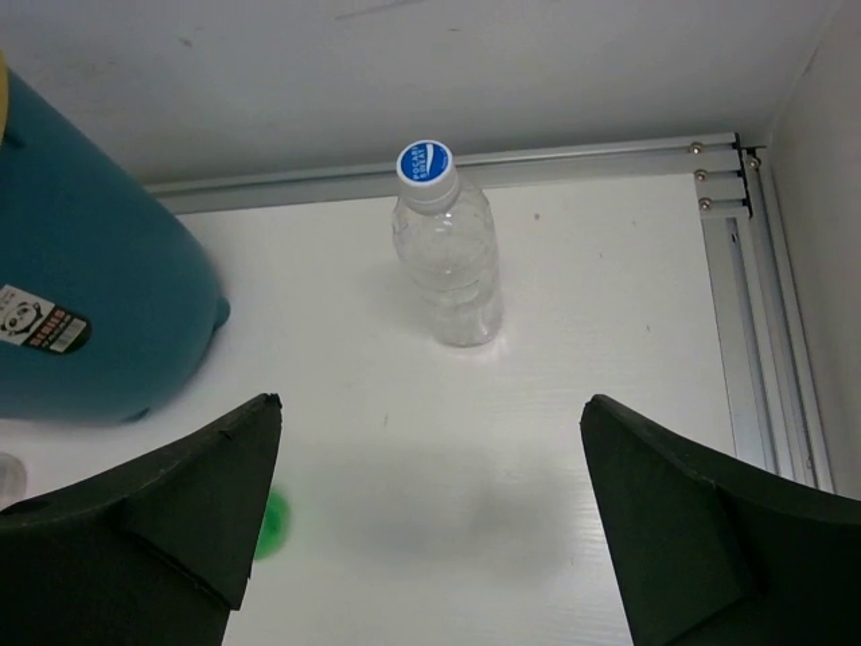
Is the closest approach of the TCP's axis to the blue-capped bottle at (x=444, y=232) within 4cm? No
